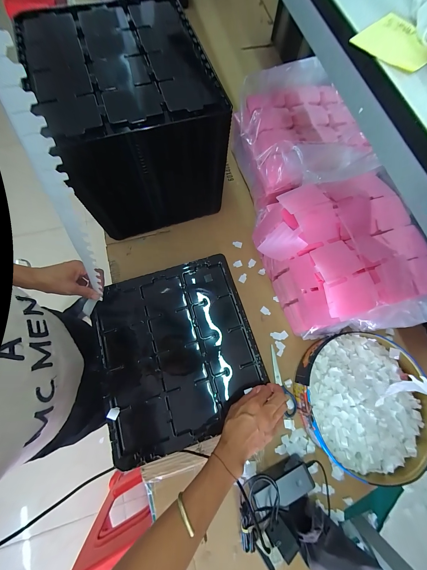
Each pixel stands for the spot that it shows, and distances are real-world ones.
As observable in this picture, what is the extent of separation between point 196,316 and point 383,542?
1.868 ft

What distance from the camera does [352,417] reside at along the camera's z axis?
0.497m

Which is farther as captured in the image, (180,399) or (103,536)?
(103,536)

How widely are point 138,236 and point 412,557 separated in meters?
0.974

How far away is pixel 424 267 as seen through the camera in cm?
46.9

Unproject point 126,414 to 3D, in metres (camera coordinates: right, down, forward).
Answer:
(-0.261, 0.387, 0.682)

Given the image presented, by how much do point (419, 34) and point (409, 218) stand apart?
0.393 meters

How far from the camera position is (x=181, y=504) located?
321mm

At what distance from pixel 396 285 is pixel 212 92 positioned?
0.534 metres

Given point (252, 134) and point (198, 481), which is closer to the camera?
point (198, 481)

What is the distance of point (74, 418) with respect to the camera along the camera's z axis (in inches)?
20.79

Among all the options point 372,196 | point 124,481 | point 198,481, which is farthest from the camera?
point 124,481

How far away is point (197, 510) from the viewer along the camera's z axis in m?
0.309

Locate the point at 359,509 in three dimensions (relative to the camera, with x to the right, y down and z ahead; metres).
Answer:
(0.335, 0.510, 0.511)

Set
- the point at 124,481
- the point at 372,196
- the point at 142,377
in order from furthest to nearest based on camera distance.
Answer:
1. the point at 124,481
2. the point at 142,377
3. the point at 372,196

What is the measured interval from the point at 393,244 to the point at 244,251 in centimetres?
36.2

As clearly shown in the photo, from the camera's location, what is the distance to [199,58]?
43.0 centimetres

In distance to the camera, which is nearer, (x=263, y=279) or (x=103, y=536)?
(x=263, y=279)

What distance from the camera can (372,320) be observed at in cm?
44.0

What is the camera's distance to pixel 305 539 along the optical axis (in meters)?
0.449

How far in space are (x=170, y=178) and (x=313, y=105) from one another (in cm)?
47.8

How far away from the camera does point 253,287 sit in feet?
2.103

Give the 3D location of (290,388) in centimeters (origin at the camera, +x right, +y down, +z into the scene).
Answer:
(19.5, 25.7, 55.5)
